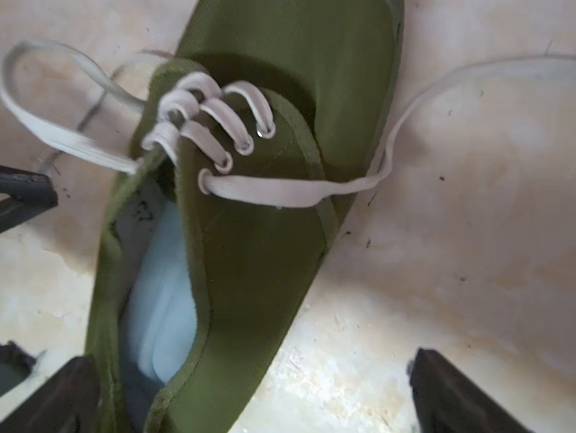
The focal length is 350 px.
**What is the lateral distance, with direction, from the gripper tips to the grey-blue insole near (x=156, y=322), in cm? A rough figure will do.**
left 4

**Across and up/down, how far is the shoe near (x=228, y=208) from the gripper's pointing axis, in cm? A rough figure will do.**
left 1, then up 2

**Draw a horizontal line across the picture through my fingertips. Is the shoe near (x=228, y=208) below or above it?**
Above.

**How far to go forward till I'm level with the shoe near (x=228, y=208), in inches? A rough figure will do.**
2

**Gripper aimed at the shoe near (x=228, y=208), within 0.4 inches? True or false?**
False.

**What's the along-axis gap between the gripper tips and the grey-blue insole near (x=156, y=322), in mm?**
53

